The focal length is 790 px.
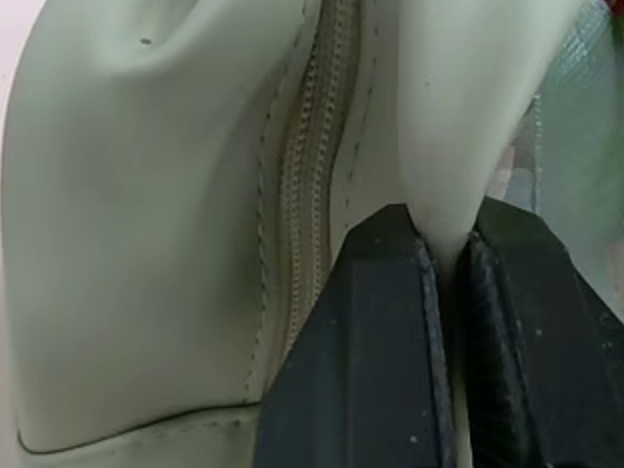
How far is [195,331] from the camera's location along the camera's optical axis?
114 mm

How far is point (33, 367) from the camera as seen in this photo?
4.57 inches

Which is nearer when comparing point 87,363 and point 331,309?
point 331,309

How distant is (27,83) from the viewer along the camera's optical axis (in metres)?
0.101

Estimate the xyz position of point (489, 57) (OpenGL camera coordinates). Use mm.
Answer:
(20, 20, -86)

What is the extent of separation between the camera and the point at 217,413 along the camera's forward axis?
0.394 feet

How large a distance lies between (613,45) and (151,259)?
0.074 meters

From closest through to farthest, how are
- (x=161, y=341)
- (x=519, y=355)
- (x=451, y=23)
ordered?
(x=519, y=355), (x=451, y=23), (x=161, y=341)

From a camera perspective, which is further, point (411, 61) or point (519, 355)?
point (411, 61)

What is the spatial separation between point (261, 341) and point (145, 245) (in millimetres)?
23

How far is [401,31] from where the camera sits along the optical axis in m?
0.089

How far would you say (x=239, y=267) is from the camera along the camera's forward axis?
11.1cm

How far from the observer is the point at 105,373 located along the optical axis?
0.116m

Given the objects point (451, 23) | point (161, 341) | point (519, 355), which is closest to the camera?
point (519, 355)

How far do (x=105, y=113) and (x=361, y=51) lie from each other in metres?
0.032

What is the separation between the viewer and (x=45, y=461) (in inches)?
5.16

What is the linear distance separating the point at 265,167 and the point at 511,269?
42 mm

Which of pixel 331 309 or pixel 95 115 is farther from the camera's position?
pixel 95 115

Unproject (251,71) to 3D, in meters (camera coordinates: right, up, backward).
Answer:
(-0.007, 0.020, -0.095)

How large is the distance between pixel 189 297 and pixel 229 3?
0.135ft

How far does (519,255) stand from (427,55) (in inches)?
1.01

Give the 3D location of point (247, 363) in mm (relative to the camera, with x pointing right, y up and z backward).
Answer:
(-9, -19, -118)

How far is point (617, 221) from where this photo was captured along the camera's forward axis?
0.128m
